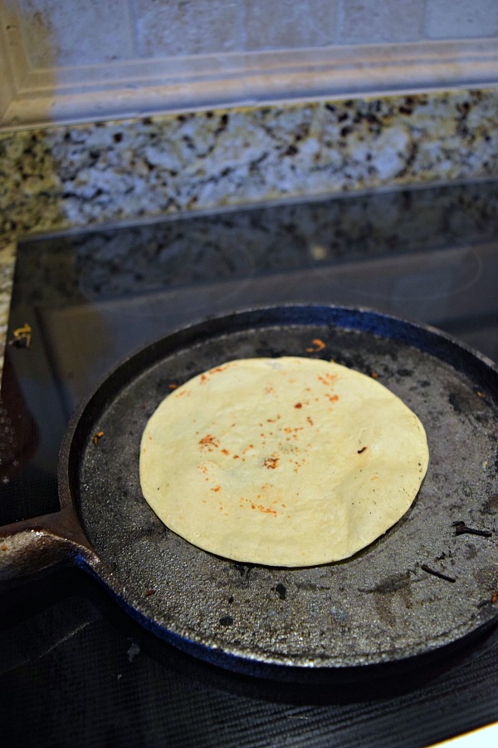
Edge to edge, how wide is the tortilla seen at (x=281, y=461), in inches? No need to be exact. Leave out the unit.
6

